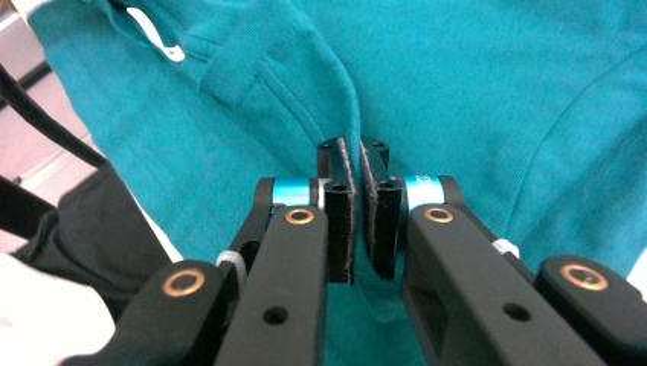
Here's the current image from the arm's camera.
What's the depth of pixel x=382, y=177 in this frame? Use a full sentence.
The camera is separated from pixel x=382, y=177 by 8.9 cm.

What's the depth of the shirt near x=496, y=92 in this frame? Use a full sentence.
The camera is separated from the shirt near x=496, y=92 by 15.3 cm.

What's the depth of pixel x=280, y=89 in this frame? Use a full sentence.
The camera is separated from pixel x=280, y=89 by 18.1 cm.

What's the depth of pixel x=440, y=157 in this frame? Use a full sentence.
The camera is separated from pixel x=440, y=157 by 15.5 cm.

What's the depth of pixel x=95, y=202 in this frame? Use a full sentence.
The camera is separated from pixel x=95, y=202 by 35.6 cm.

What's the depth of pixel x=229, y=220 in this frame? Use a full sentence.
The camera is separated from pixel x=229, y=220 by 18.0 cm.

